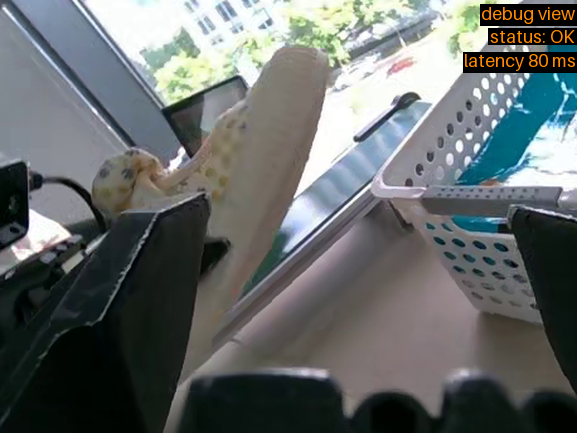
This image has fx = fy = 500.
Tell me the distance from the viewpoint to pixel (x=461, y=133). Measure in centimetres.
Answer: 38.4
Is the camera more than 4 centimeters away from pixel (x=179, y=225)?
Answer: Yes
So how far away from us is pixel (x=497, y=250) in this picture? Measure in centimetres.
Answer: 29.3
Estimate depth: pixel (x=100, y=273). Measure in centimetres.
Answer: 6.8
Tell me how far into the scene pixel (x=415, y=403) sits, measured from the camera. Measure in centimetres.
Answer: 5.3
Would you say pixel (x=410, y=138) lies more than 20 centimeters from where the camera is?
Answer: Yes
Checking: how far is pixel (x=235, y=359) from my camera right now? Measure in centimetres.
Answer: 51.6
